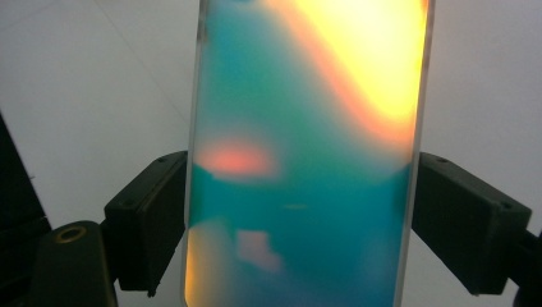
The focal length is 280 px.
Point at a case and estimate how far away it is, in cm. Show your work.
Position in the image: (307, 159)
Endpoints: (190, 150), (418, 155)
Size in pixels = √((418 − 190)² + (155 − 150)²) = 228 px
Actual size ≈ 6.7 cm
Depth = focal length × actual size / size in pixels = 280 × 6.7 / 228 = 8.2 cm
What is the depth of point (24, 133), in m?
0.206
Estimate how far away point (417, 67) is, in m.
0.079
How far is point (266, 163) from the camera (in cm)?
8.0
